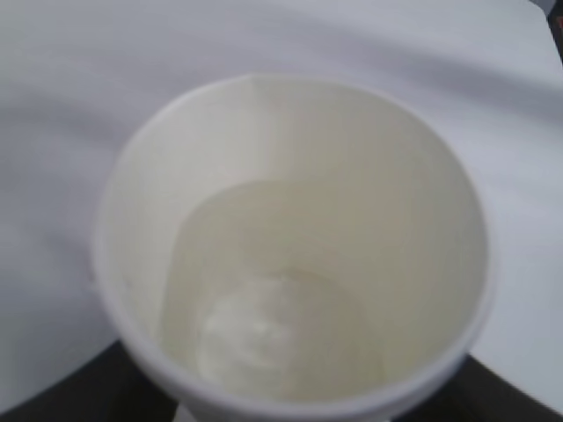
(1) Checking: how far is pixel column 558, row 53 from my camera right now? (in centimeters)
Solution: approx. 42.8 cm
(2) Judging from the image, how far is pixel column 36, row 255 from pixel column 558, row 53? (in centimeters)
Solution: approx. 47.7 cm
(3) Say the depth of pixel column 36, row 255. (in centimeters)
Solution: approx. 18.5 cm
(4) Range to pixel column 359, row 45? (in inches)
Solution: approx. 14.5 in
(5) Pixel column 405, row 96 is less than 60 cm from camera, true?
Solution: yes
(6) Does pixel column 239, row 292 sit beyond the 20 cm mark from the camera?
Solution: no
